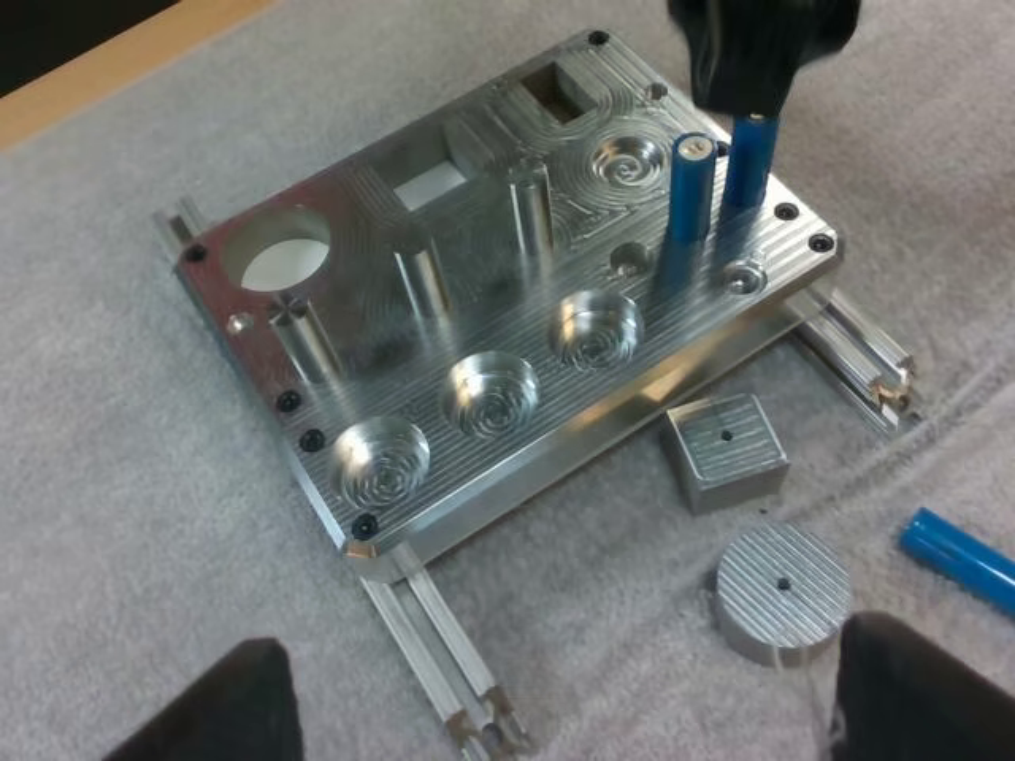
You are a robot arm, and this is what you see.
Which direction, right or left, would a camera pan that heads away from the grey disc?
left

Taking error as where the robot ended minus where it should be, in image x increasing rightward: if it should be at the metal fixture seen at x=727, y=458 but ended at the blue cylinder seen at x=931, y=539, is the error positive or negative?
positive

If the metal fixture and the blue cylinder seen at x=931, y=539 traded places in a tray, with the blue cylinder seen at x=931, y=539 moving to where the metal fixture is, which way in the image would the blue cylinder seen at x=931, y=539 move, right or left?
left

